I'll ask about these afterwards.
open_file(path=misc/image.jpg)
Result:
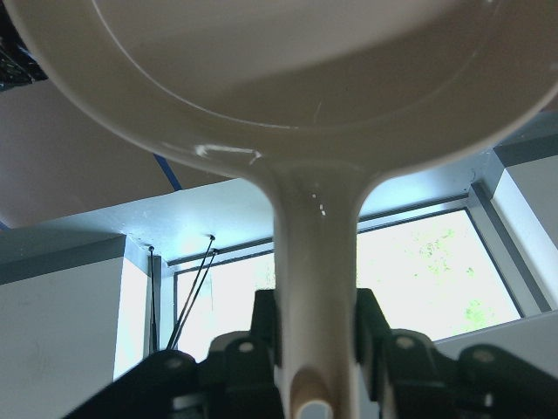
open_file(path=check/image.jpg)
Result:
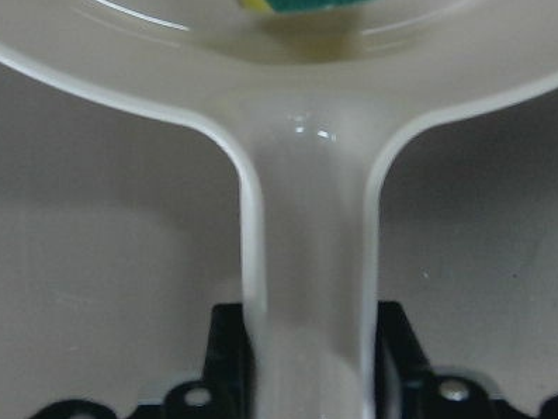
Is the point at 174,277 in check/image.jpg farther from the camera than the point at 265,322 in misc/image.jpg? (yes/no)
yes
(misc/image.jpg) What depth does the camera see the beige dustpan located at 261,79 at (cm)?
about 19.0 cm
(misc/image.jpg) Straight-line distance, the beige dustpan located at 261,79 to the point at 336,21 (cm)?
about 4.3 cm
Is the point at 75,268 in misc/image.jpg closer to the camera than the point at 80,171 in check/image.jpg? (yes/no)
no
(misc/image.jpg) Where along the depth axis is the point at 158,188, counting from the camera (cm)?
about 52.5 cm
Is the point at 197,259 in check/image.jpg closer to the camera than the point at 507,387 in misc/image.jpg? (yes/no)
no
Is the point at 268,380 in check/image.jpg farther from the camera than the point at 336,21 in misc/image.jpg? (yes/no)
no
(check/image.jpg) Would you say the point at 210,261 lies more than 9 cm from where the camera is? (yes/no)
yes
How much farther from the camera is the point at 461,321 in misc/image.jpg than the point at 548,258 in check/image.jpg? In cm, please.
169.0 cm
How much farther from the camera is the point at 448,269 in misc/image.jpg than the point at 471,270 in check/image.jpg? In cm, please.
181.8 cm
